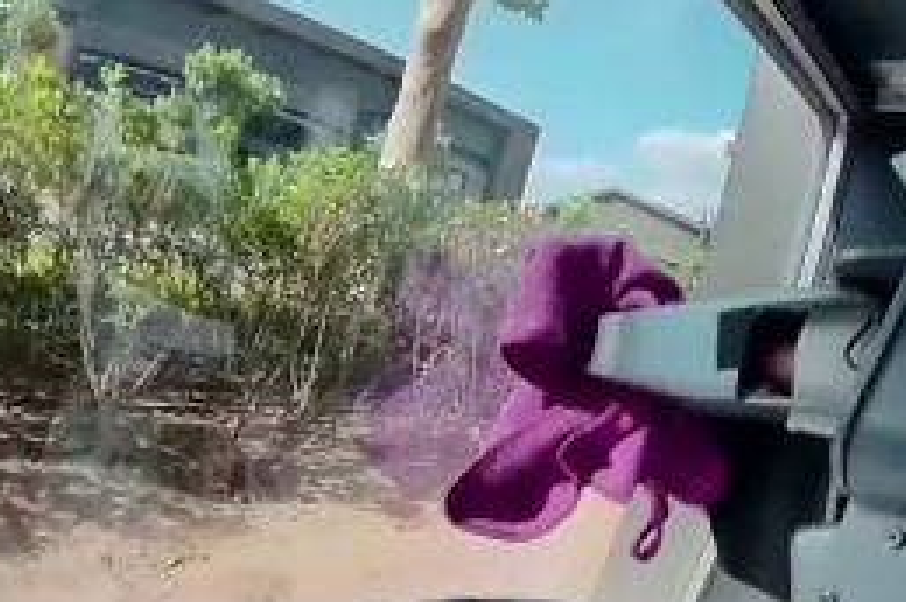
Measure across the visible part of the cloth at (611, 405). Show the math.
True size ~ 8.7 cm
Opposite edges: (509, 373), (722, 441)
Size in the image = sqrt((722 - 509)**2 + (441 - 373)**2) = 224 px
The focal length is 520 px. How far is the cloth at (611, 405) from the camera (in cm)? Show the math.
Depth = focal length * true size / size in the image = 520 * 8.7 / 224 = 20.2 cm
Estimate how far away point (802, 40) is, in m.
0.299
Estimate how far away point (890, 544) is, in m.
0.106
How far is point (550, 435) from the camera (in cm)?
20.9
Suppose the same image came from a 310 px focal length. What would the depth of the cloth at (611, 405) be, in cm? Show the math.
Depth = focal length * true size / size in the image = 310 * 8.7 / 224 = 12.0 cm
